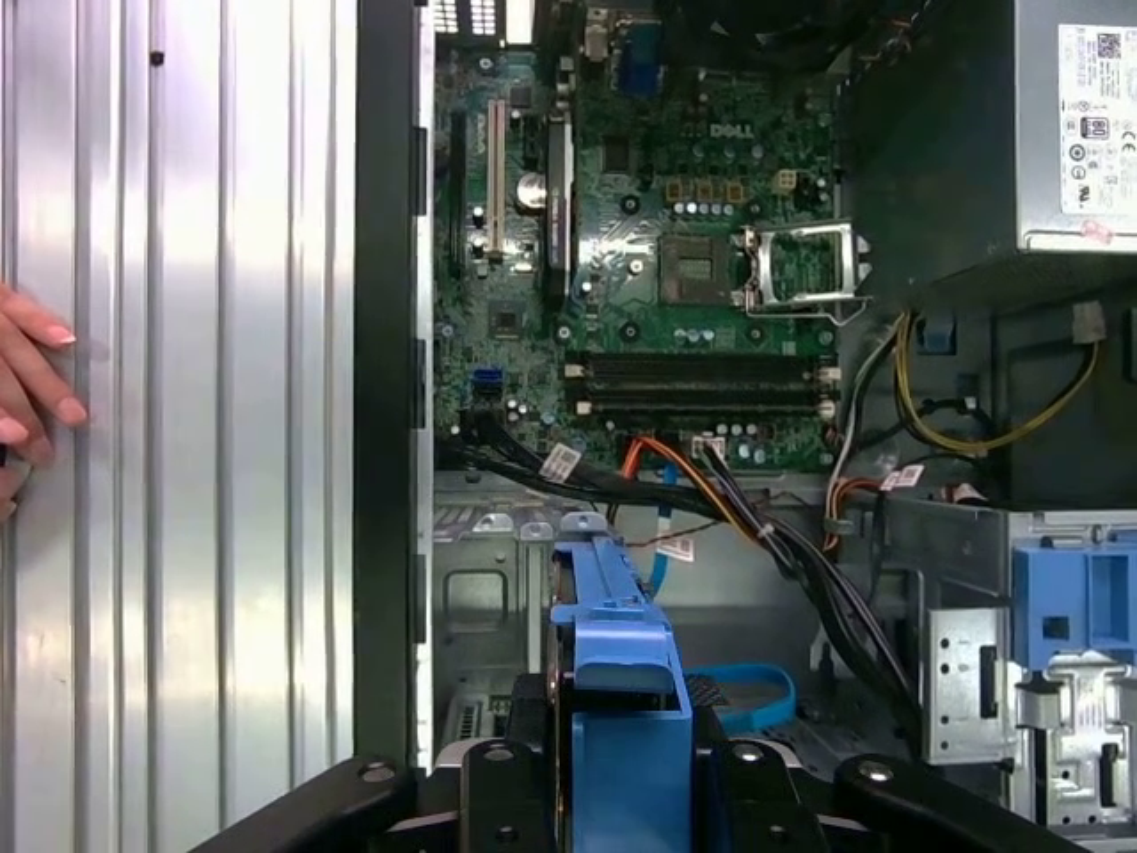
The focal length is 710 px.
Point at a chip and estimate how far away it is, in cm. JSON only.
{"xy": [693, 262], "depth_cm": 41.7}
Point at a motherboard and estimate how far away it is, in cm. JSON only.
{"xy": [642, 247], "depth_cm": 41.5}
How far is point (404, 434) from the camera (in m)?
0.245
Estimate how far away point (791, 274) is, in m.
0.421
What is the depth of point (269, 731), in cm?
41.0
